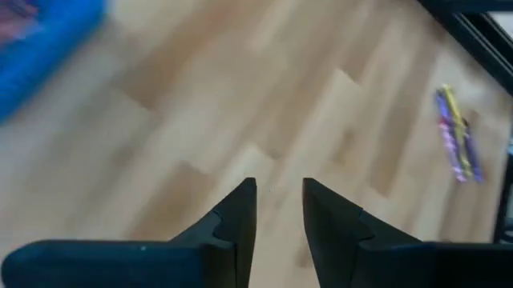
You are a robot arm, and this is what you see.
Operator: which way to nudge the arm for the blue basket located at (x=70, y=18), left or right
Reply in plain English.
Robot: With respect to the fingers, the blue basket located at (x=70, y=18) is located on the left.
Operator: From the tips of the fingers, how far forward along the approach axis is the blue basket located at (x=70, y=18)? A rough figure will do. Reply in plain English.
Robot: The fingertips would come level with the blue basket located at (x=70, y=18) after a forward move of 94 millimetres.
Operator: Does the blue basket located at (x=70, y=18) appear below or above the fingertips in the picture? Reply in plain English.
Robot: The blue basket located at (x=70, y=18) appears above the fingertips in the picture.
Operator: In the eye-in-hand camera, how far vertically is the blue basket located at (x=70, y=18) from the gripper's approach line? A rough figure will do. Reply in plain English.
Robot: The up/down move of the end effector in its own frame that lines it up with the blue basket located at (x=70, y=18) is 77 millimetres up.
